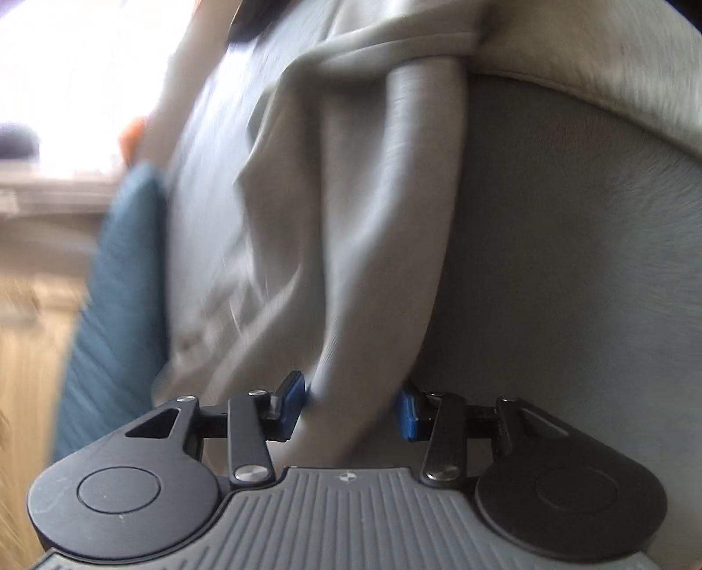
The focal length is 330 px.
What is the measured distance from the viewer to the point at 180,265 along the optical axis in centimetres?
46.7

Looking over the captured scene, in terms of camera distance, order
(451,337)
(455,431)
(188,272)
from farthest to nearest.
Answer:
(188,272) → (451,337) → (455,431)

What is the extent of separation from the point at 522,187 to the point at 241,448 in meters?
0.119

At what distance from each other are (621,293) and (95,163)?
5.658 feet

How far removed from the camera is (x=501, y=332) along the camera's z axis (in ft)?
0.349

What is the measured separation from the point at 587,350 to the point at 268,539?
9.9 cm

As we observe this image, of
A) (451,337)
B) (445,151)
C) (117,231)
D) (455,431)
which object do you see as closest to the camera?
(455,431)

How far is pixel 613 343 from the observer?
76mm

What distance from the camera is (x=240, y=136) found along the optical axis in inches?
12.67

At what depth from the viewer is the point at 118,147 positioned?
1226 mm

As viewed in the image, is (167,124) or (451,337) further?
(167,124)

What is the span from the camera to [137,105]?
1062 mm

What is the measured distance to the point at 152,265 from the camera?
0.560m

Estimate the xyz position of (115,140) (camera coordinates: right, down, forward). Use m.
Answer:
(-1.357, -0.928, 1.322)

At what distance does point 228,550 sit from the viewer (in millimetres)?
35

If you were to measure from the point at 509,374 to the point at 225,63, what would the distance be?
2.317 feet

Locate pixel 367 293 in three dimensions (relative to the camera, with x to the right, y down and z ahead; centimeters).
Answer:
(0.5, -0.3, 10.0)

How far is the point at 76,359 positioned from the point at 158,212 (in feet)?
1.235

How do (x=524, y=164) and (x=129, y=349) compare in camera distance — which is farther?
(x=129, y=349)

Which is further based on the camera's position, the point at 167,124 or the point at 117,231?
the point at 167,124

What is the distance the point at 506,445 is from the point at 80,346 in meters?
0.702

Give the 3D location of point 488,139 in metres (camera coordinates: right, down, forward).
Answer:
(0.054, -0.065, 0.111)

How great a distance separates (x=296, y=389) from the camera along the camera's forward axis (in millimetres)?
112
